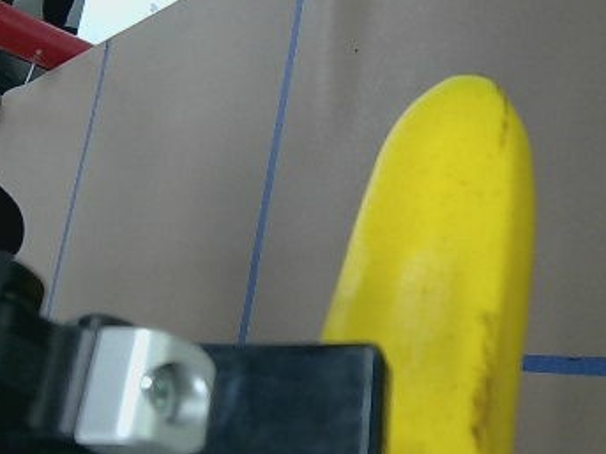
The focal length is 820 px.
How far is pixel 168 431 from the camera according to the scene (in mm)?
100

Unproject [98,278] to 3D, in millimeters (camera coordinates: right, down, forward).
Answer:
(-230, 58, 915)

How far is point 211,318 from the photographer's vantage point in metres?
0.723

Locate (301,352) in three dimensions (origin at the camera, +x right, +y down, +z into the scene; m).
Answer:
(0.000, 0.017, 0.107)

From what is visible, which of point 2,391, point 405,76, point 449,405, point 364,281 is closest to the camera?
point 2,391

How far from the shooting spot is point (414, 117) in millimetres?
179

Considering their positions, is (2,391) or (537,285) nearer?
(2,391)

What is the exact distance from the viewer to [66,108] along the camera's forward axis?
3.692ft

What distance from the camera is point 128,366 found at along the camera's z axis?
0.100m

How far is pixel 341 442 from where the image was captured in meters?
0.100

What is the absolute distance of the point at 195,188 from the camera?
0.808 metres

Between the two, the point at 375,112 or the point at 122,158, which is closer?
the point at 375,112

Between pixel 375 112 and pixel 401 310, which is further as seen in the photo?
pixel 375 112

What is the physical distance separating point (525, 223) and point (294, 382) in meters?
0.074

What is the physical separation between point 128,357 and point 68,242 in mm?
937

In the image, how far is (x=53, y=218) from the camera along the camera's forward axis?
1.053 meters

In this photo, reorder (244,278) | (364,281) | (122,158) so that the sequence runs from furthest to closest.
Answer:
(122,158), (244,278), (364,281)

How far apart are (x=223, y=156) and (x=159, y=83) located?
7.61 inches

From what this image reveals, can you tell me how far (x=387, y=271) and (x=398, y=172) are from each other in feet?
0.083

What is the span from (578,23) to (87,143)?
2.273 feet

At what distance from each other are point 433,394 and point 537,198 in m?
0.380

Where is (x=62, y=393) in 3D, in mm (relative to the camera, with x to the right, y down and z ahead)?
(-30, 21, 102)

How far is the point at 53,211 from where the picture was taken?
3.479 feet
